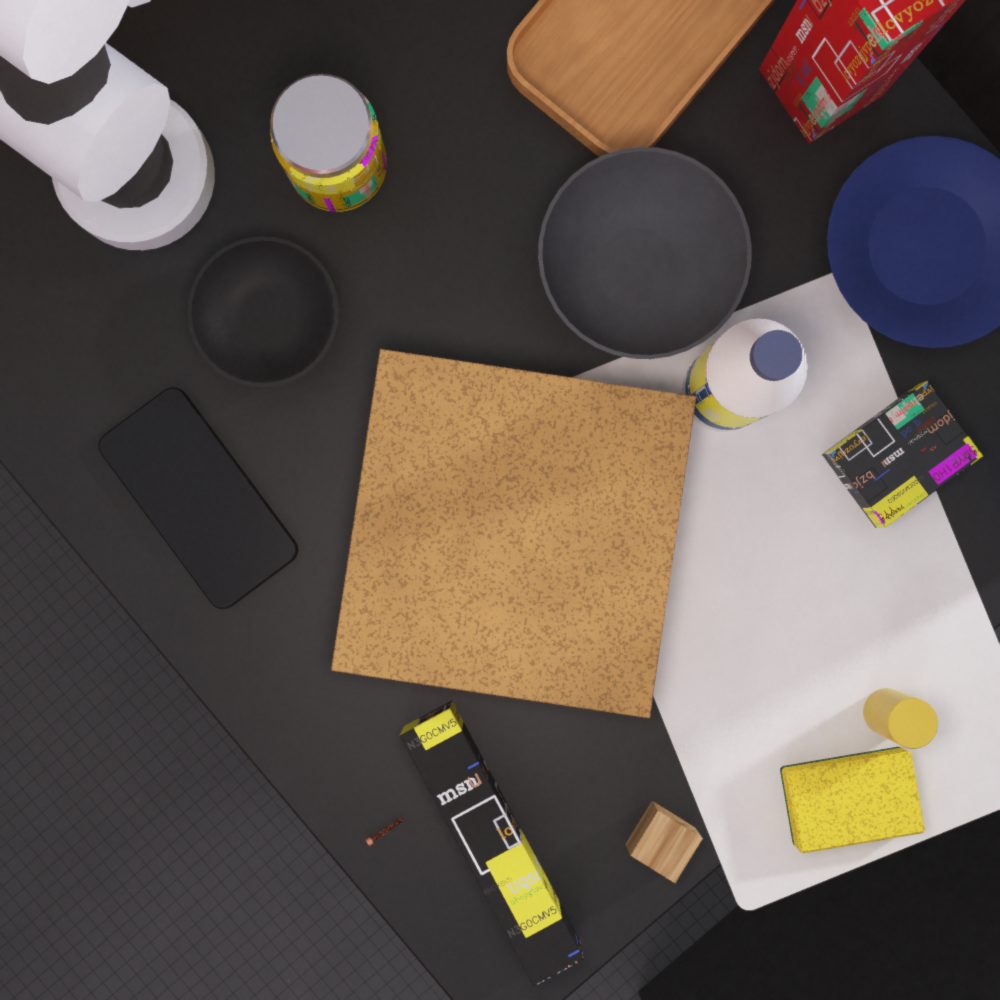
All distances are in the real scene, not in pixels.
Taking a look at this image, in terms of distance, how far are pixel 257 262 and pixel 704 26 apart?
15.04 inches

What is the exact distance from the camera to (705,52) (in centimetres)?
101.3

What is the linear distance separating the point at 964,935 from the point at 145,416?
95.2cm

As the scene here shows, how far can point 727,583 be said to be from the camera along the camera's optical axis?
39.53 inches

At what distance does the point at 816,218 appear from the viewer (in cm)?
101.3

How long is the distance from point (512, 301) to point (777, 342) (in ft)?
0.85

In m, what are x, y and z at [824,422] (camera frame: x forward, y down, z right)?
(1.008, -0.058, 0.244)

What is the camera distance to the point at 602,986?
73.63 inches

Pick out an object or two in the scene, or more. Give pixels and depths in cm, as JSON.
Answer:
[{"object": "cube", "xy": [663, 842], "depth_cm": 96.1}, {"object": "box", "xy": [902, 455], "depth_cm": 97.9}]

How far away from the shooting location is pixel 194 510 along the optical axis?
3.271 ft

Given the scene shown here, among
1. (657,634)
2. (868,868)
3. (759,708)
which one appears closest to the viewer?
(657,634)

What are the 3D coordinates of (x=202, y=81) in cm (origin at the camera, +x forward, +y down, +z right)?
(101.5, -31.7, -22.6)

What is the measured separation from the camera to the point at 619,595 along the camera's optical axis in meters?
0.93

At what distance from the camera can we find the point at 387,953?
1871 mm

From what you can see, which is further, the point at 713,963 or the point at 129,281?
the point at 713,963

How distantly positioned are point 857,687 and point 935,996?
1.533ft

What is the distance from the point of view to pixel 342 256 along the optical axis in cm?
101.1

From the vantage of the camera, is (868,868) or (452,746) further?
(868,868)
